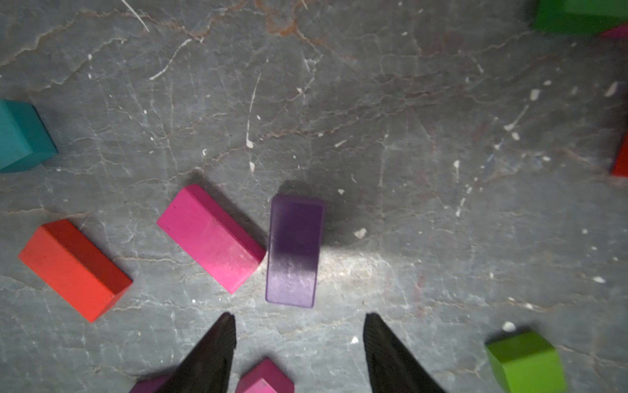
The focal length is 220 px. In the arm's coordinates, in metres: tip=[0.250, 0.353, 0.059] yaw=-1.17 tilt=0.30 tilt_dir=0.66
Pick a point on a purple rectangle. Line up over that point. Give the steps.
Purple rectangle: pixel (295, 249)
Going straight down, the gripper lands at: (310, 277)
Error right in the picture ≈ -0.010 m
Error up in the picture ≈ 0.016 m
Picture right, in the arm's axes = (cos(yaw), sin(yaw)) = (cos(-1.17), sin(-1.17)) = (0.390, -0.921)
Picture up, in the arm's axes = (-sin(yaw), cos(yaw)) = (0.921, 0.390)
Move = error right × picture right + error up × picture up = -0.010 × (0.390, -0.921) + 0.016 × (0.921, 0.390) = (0.011, 0.015) m
Target = tip + move = (0.250, 0.353) + (0.011, 0.015) = (0.261, 0.368) m
Distance to move = √(0.011² + 0.015²) = 0.019 m
Already lined up (within 0.02 m)? 0.019 < 0.02, so yes
